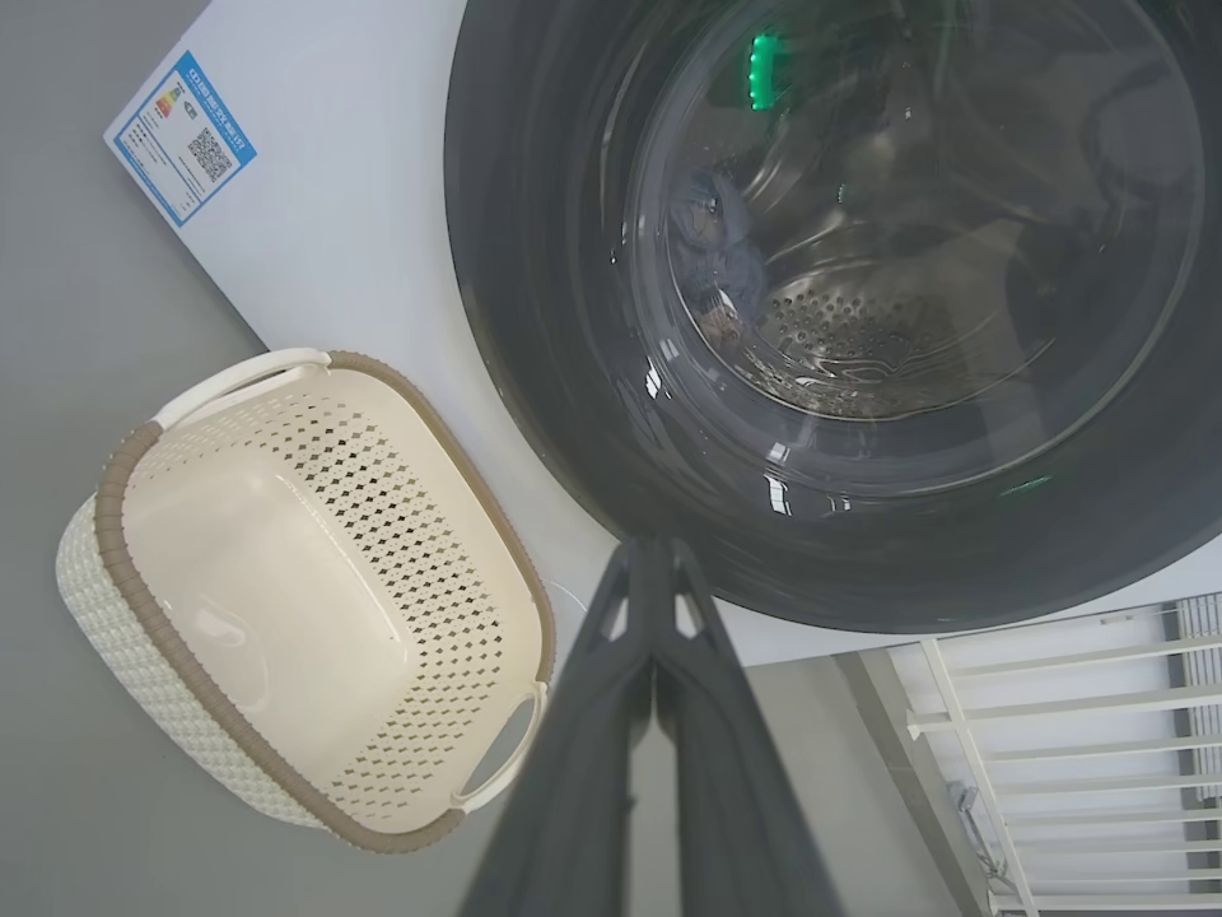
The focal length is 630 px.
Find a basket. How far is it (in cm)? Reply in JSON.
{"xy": [304, 596], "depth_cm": 48.2}
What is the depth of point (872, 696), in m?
1.484
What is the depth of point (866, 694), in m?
1.487
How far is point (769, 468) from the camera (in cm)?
41.2
